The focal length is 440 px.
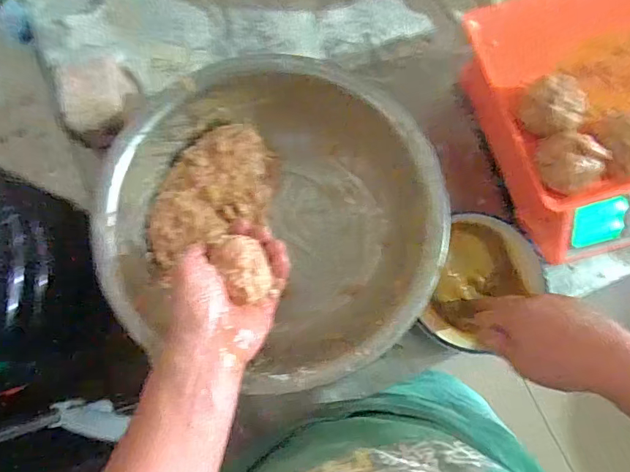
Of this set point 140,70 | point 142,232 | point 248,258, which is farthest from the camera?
point 140,70

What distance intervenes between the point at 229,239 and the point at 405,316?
0.609 feet

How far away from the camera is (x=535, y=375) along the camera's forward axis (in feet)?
1.228

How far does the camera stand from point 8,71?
2.158ft

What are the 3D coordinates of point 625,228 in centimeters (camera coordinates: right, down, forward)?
(35.6, -0.9, 50.9)

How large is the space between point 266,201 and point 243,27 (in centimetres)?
27.4

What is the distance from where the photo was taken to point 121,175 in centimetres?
47.6

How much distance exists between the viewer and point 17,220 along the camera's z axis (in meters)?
0.413

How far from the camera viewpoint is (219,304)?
0.358 m

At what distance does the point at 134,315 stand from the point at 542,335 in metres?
0.373

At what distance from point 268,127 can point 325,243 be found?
162 millimetres

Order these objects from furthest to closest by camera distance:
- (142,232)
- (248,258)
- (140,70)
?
(140,70) > (142,232) > (248,258)

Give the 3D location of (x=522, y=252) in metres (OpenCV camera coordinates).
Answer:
(0.231, 0.018, 0.496)

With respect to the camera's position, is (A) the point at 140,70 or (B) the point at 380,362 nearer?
(B) the point at 380,362

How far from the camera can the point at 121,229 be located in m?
0.477

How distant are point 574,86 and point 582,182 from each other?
0.301 feet

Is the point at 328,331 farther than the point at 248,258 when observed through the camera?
Yes

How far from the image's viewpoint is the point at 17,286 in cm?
39.9

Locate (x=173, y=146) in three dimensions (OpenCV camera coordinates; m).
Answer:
(-0.167, -0.106, 0.524)

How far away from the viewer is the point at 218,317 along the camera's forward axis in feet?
1.146

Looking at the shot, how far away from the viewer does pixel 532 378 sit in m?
0.375

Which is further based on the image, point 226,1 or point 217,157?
point 226,1

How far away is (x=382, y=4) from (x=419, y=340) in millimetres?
472
